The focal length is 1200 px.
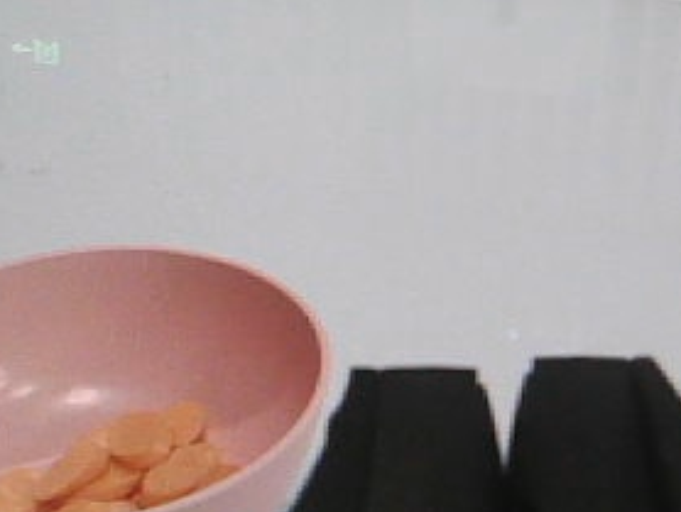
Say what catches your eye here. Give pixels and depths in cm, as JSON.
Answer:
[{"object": "ham", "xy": [109, 464], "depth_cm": 38.6}]

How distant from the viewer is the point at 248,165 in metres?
0.604

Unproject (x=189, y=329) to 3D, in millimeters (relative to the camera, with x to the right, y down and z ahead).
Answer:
(-48, 23, 404)

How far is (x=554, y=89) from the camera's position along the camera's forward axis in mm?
703

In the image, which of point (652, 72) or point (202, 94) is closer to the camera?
point (202, 94)

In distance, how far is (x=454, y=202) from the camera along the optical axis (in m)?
0.573

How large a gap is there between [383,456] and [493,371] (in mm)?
363

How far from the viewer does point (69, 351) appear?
15.56 inches

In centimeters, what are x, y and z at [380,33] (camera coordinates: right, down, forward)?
(2.6, -14.5, 77.8)

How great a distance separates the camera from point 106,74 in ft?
2.299

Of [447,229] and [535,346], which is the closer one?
[535,346]

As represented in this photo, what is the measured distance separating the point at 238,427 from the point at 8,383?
0.233 feet

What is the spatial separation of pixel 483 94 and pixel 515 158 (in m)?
0.087

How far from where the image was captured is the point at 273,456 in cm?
32.4

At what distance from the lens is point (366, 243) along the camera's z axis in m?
0.538

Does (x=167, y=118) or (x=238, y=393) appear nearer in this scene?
(x=238, y=393)

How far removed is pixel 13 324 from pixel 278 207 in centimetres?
19.6

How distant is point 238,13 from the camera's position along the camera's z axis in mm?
802
